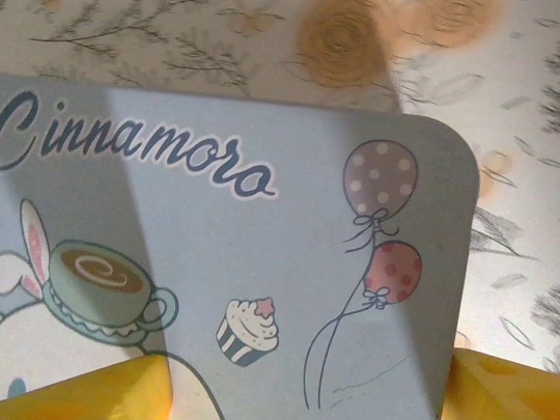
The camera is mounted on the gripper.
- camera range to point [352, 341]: 0.085 m
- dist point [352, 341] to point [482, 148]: 0.103 m
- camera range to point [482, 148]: 0.150 m
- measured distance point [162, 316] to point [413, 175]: 0.065 m
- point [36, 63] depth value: 0.209 m
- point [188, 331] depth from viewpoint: 0.093 m
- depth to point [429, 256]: 0.082 m
